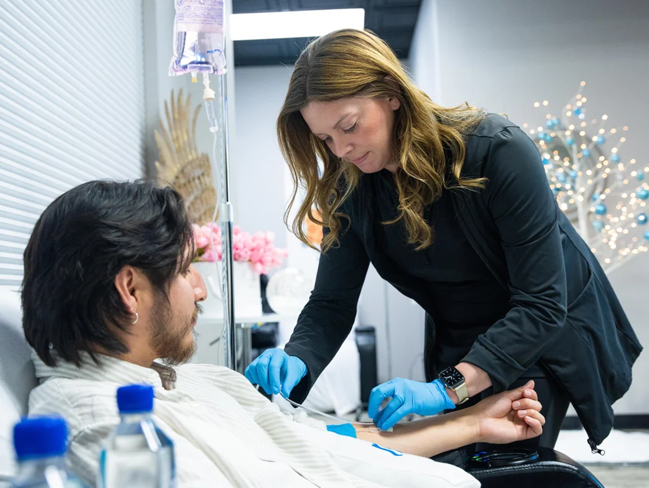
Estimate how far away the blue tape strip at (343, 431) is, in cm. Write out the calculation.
Opposite edges: (326, 426), (356, 432)
True size ≈ 6.0 cm
Size in pixels = √((356 - 326)² + (432 - 426)²) = 31 px
Focal length ≈ 610 px
Distance from the camera = focal length × true size / size in pixels = 610 × 6.0 / 31 = 118.1 cm
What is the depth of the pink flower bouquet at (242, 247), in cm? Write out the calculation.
Opposite edges: (193, 237), (286, 256)
True size ≈ 35.4 cm
Size in pixels = √((286 - 193)² + (256 - 237)²) = 95 px
Distance from the camera = focal length × true size / size in pixels = 610 × 35.4 / 95 = 227.3 cm
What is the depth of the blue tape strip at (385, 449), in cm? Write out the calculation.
Opposite edges: (371, 445), (402, 455)
True size ≈ 5.6 cm
Size in pixels = √((402 - 371)² + (455 - 445)²) = 33 px
Distance from the camera = focal length × true size / size in pixels = 610 × 5.6 / 33 = 103.5 cm
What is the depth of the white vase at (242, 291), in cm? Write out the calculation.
Opposite edges: (201, 303), (261, 303)
True size ≈ 22.7 cm
Size in pixels = 261 - 201 = 60 px
Distance from the camera = focal length × true size / size in pixels = 610 × 22.7 / 60 = 230.8 cm
